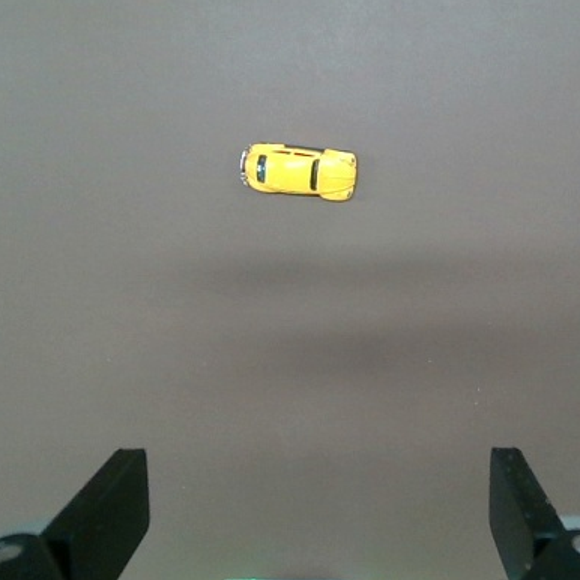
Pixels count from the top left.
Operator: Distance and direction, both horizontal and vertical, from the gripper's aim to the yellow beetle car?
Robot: 2.7 inches left, 3.8 inches up
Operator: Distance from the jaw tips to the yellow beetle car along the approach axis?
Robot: about 15.0 inches
